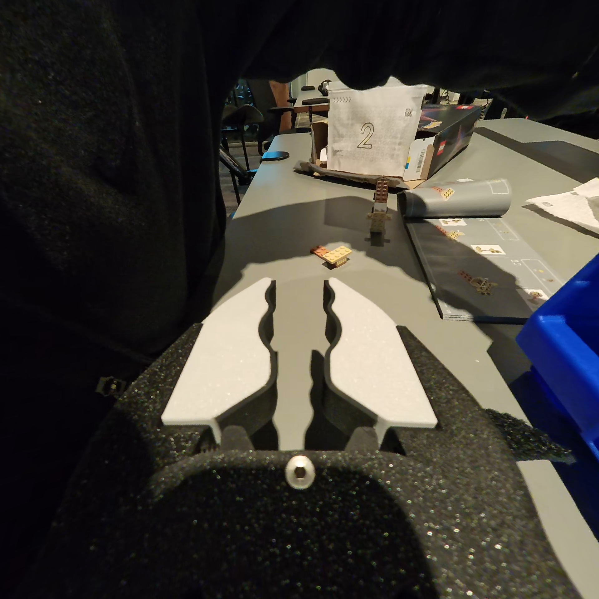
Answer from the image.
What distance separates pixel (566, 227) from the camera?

The camera is 12.5 inches from pixel (566, 227).

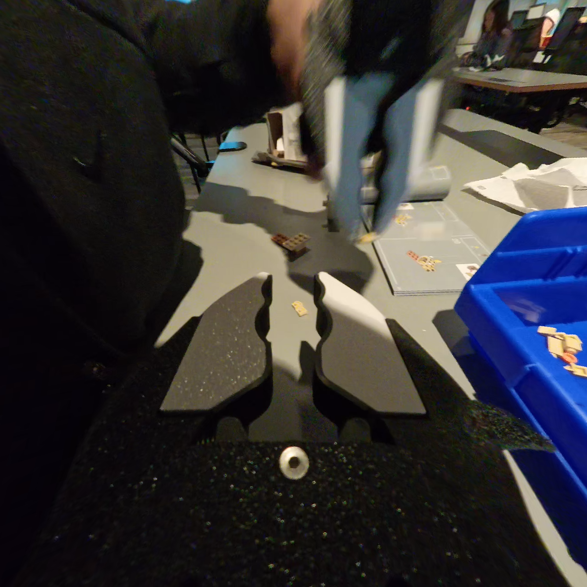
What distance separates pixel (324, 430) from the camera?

The camera is 6.3 inches from pixel (324, 430).

